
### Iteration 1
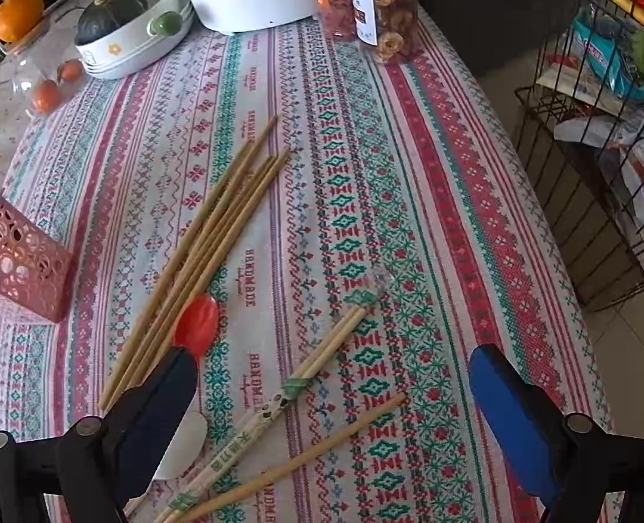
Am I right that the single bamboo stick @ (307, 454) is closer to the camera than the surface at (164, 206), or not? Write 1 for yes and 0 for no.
1

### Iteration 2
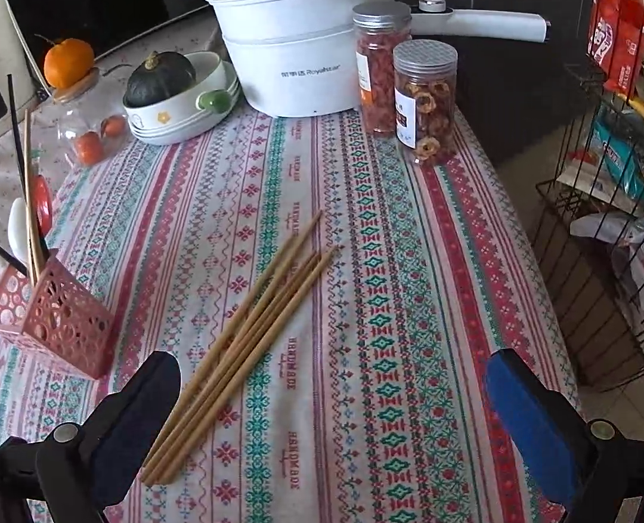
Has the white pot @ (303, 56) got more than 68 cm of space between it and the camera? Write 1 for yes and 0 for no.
0
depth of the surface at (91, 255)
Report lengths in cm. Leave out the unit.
36
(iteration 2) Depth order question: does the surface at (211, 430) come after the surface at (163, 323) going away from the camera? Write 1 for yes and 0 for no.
0
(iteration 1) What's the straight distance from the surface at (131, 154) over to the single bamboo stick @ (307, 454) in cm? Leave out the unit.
30
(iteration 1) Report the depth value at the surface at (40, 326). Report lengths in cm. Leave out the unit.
25
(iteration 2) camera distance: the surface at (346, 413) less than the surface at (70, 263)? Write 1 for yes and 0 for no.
1
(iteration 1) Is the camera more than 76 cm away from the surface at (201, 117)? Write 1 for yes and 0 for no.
0
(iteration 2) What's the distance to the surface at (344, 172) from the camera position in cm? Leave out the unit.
36
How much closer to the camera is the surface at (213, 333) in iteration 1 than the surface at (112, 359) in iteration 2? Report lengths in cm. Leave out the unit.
6
